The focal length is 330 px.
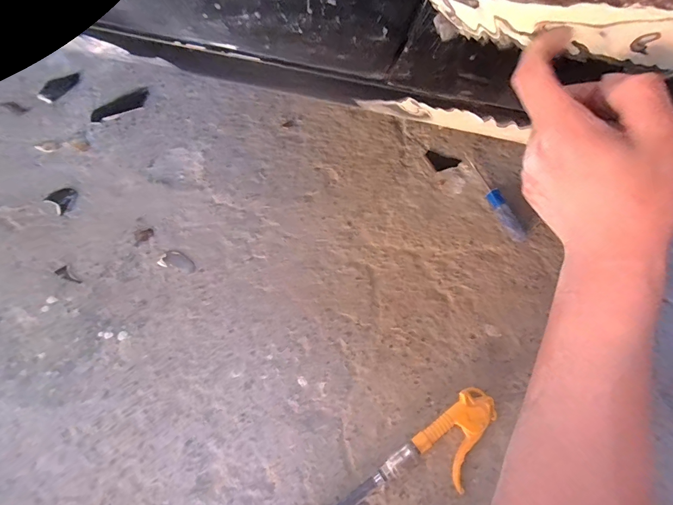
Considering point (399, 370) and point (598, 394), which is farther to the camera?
point (399, 370)

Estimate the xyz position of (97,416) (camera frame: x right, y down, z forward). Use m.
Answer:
(-0.326, 0.224, 0.453)

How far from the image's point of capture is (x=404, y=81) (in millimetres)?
285

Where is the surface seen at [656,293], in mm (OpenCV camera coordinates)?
(171, 22, 178)

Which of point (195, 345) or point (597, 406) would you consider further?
point (195, 345)

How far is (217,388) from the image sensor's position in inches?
18.52

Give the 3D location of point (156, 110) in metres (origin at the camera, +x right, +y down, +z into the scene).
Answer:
(-0.345, -0.273, 0.638)

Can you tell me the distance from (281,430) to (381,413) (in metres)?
0.14

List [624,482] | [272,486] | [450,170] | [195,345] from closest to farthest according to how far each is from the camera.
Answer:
[624,482], [272,486], [195,345], [450,170]

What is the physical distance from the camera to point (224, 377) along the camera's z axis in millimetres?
474

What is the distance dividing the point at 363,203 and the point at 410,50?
347mm

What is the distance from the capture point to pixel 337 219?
22.66 inches

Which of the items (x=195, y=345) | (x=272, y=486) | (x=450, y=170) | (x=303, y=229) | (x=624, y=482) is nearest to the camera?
(x=624, y=482)

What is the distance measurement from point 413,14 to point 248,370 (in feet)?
1.49

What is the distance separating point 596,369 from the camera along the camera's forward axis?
180mm

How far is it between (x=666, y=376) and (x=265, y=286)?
0.63 meters

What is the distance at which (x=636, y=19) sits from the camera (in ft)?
0.65

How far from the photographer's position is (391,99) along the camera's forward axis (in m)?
0.32

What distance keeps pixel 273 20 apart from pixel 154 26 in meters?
0.12

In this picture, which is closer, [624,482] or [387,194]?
[624,482]

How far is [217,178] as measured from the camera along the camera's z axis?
58.8 centimetres

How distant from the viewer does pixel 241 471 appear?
1.421ft
